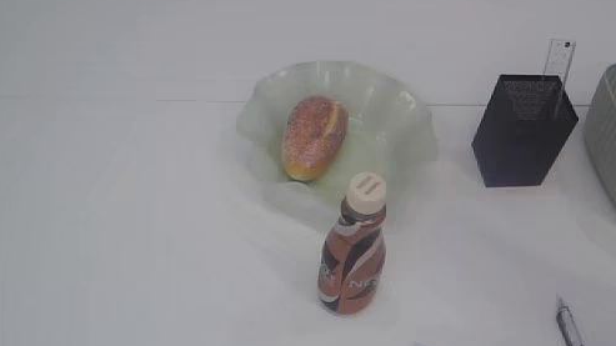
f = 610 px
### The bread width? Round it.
6 cm

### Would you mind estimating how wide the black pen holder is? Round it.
9 cm

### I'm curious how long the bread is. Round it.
10 cm

